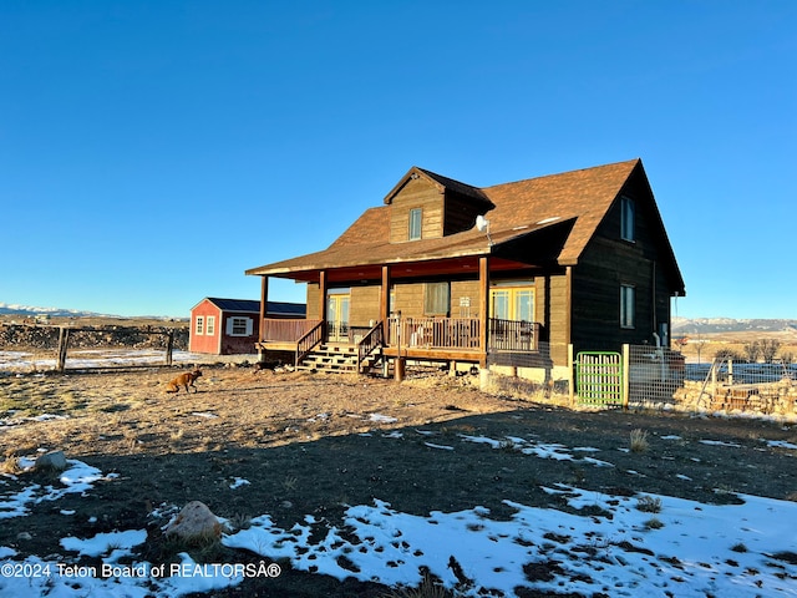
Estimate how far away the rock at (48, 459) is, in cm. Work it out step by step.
Opposite edges: (34, 463), (67, 463)
True span: about 37.0 cm
Apparent span = 67 - 34 = 33 px
Focal length: about 550 px
Distance = focal length * true span / apparent span = 550 * 37.0 / 33 = 616.7 cm
